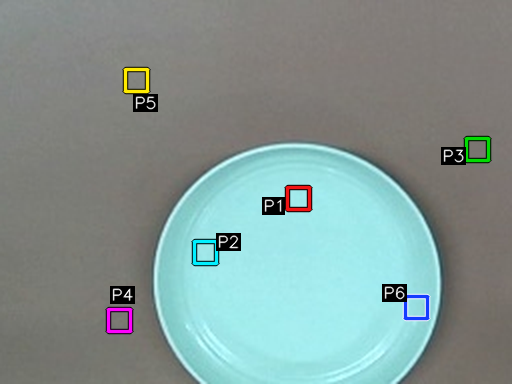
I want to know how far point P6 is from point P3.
11.9 cm
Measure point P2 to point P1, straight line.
7.8 cm
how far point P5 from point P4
17.6 cm
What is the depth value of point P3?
52.7 cm
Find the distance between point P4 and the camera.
59.1 cm
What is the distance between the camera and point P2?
56.3 cm
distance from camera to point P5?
55.7 cm
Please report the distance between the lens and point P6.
53.8 cm
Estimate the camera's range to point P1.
54.8 cm
